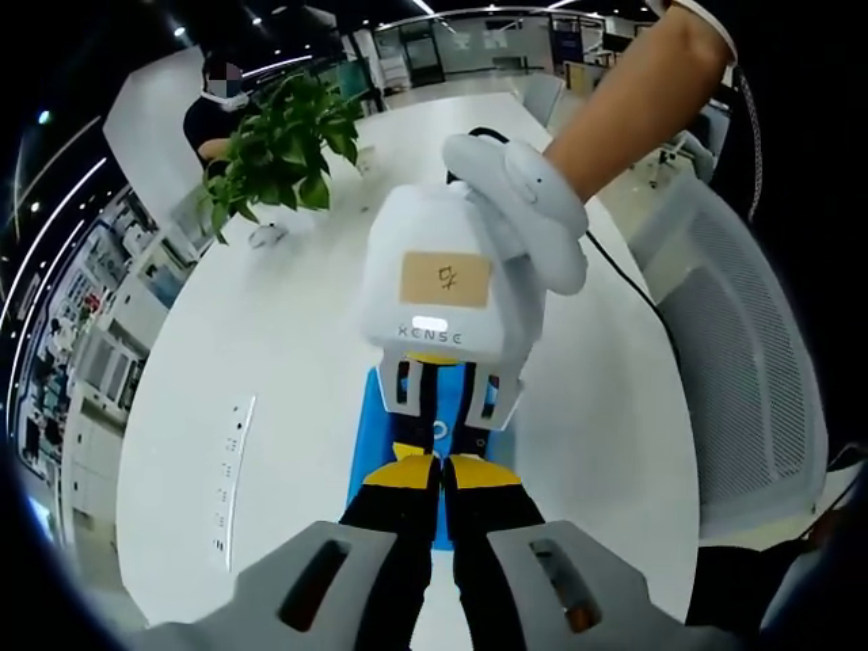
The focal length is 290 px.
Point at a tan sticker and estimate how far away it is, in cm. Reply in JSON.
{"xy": [436, 278], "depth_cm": 7.9}
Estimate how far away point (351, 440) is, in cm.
29.8
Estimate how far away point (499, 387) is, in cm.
15.1
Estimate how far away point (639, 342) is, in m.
0.287
